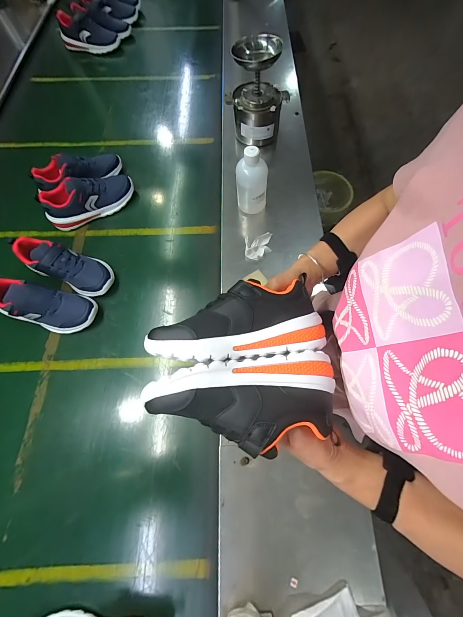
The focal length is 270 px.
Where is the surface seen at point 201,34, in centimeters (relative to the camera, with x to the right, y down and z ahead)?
(-14.6, -137.8, 123.2)

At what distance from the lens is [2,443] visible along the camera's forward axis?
25.14 inches

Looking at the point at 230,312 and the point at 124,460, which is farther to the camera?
the point at 124,460

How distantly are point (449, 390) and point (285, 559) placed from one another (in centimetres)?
45.8

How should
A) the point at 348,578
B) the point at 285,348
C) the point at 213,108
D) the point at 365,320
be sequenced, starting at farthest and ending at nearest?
the point at 213,108 > the point at 348,578 > the point at 285,348 > the point at 365,320

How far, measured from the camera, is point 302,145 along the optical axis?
0.842 metres

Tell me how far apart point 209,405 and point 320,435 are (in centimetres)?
13.0

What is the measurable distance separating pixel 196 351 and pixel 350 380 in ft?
0.619

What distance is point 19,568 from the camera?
56.6 cm

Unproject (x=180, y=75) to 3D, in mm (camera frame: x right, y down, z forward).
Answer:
(-199, -936, 1010)

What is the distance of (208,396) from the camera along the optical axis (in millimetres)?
323

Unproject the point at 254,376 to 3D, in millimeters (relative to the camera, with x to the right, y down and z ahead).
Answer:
(29, 76, 330)

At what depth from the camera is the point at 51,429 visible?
62.8 cm

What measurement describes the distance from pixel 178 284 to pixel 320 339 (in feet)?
1.468

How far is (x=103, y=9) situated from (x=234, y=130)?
898mm

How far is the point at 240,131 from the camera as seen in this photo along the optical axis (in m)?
0.787

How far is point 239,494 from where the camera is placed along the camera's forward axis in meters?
0.529

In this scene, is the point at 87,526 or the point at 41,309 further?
the point at 41,309

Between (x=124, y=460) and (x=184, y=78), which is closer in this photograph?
(x=124, y=460)

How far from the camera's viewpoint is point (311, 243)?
2.290 feet

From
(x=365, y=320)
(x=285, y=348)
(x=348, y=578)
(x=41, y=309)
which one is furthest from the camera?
(x=41, y=309)

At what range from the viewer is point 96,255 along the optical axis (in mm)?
750

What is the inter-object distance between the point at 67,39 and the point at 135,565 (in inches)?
66.83
